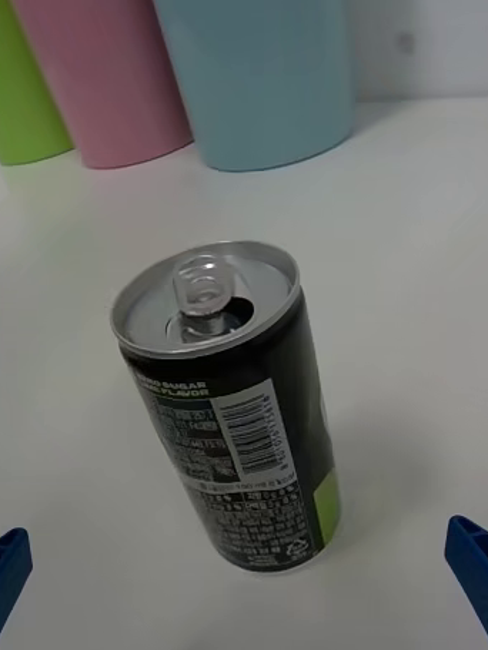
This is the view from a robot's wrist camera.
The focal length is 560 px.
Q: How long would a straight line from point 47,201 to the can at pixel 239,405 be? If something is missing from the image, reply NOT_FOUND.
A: 48.6 cm
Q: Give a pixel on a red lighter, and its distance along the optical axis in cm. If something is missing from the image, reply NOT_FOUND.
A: NOT_FOUND
